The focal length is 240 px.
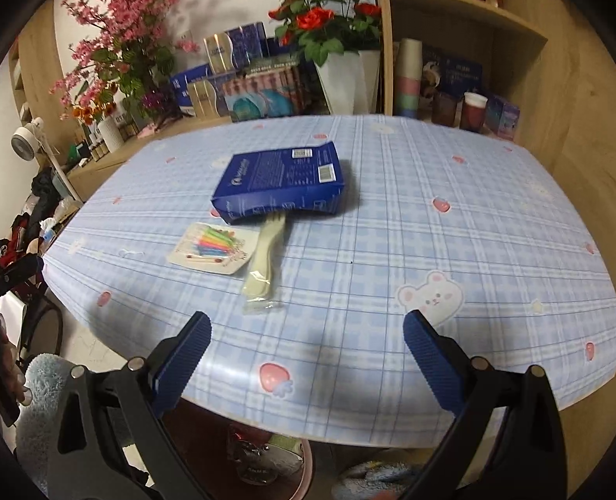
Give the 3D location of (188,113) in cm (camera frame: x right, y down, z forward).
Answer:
(-54.3, -61.4, 85.9)

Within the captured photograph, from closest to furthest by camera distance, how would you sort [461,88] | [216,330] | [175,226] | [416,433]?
[416,433] < [216,330] < [175,226] < [461,88]

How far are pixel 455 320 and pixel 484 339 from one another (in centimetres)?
3.5

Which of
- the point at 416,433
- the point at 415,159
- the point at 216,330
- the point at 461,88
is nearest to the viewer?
the point at 416,433

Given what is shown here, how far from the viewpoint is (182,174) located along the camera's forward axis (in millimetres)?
410

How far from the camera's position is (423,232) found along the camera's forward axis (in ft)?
0.81

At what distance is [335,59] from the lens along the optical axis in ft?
1.36

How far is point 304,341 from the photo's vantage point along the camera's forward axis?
7.35 inches

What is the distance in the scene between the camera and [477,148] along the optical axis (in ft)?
1.24

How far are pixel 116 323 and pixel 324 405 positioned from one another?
0.816 feet

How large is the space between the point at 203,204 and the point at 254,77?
0.40 m

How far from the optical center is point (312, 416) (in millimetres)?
150

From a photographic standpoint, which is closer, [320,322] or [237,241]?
[320,322]

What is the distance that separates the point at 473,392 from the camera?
51mm

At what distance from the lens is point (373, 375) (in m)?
0.16

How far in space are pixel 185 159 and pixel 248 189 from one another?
314 mm

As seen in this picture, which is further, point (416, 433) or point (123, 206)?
point (123, 206)

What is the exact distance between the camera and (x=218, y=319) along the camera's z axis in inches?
8.15

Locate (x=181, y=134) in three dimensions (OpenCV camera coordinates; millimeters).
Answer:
(-392, -358, 609)

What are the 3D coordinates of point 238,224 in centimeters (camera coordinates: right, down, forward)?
(-8.7, -3.2, 28.9)

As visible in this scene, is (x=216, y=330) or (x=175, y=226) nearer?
(x=216, y=330)

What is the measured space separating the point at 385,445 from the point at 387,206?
256 millimetres

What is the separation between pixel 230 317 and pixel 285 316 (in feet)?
0.17
